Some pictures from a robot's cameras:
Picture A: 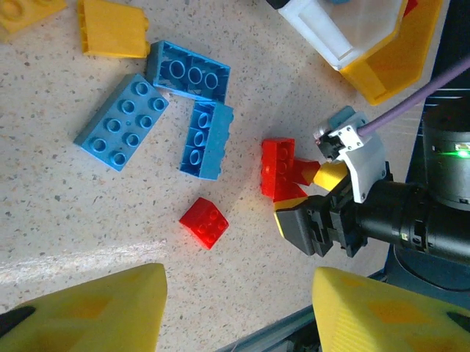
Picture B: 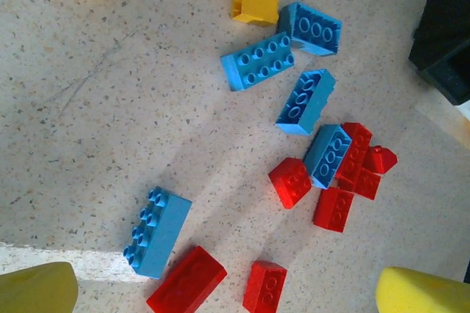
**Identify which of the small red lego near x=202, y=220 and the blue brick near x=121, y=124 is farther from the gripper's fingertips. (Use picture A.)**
the small red lego

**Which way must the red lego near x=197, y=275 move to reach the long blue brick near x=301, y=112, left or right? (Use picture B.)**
right

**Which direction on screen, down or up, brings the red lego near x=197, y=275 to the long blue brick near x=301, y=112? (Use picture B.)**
up

